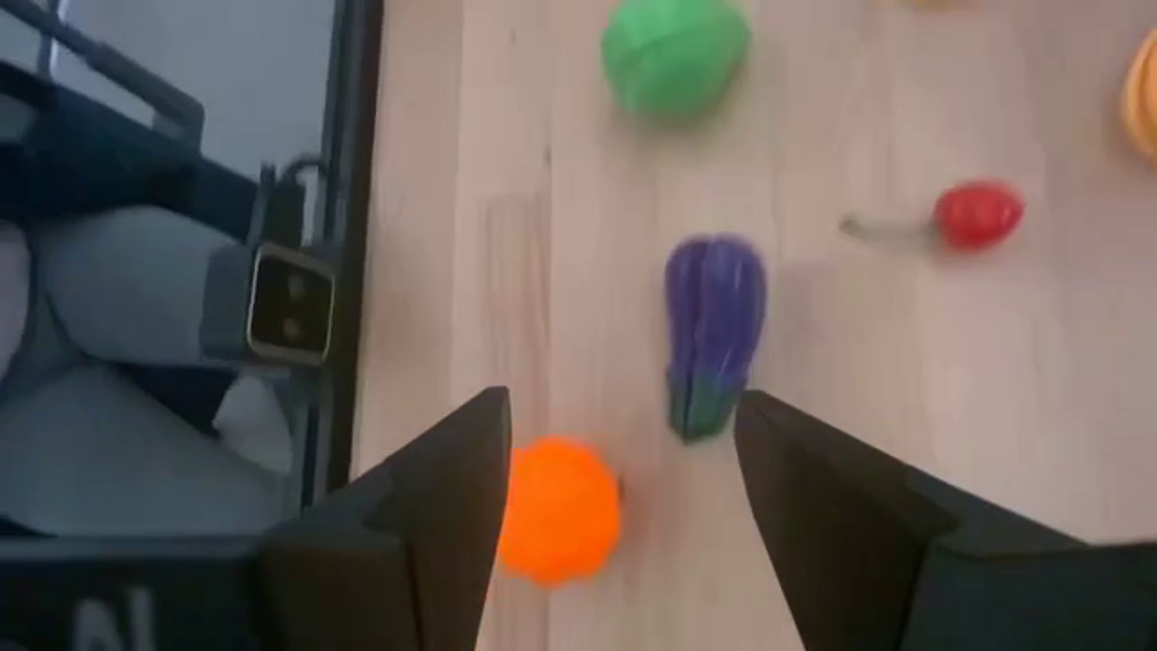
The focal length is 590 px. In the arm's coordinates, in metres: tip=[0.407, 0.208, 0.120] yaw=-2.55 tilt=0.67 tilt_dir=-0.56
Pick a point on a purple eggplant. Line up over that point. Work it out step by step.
Purple eggplant: at (713, 358)
Where the gripper would land: (696, 443)
Error right in the picture: about 0.008 m
Error up in the picture: about 0.028 m
Picture right, in the arm's axes = (cos(yaw), sin(yaw)) = (cos(-2.55), sin(-2.55)) = (-0.830, -0.558)
Picture up, in the arm's axes = (-sin(yaw), cos(yaw)) = (0.558, -0.830)
Move = error right * picture right + error up * picture up = 0.008 * (-0.830, -0.558) + 0.028 * (0.558, -0.830) = (0.009, -0.028) m
Goal = tip + move = (0.407, 0.208) + (0.009, -0.028) = (0.416, 0.180) m
Length of the move = sqrt(0.009^2 + (-0.028)^2) = 0.029 m
Lined up already (within 0.02 m)? 0.029 >= 0.02, so no
